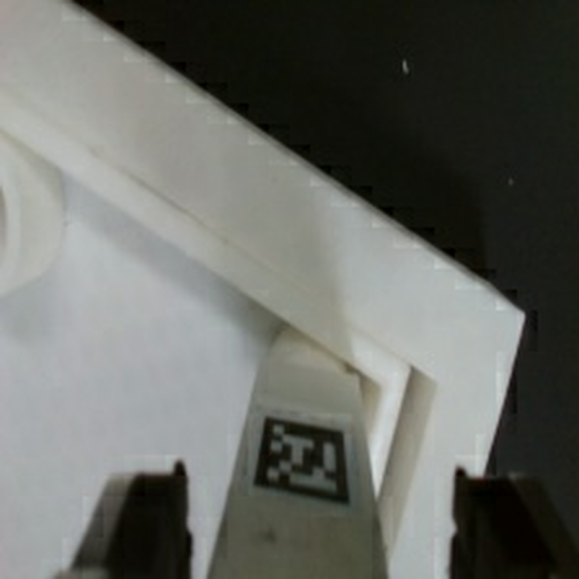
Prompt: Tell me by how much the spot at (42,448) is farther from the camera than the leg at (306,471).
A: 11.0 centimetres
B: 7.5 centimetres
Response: B

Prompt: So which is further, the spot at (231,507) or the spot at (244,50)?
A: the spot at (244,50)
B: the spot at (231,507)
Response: A

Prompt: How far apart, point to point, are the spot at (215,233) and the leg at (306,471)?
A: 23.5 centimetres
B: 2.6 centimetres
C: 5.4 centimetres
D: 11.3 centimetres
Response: C

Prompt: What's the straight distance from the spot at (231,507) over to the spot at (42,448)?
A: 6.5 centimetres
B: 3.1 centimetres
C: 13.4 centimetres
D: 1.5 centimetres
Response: C

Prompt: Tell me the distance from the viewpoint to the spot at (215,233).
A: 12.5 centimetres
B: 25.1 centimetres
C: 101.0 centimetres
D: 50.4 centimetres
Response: A

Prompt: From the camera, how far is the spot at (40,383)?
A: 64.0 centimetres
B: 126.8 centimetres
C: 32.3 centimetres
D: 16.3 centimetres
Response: D

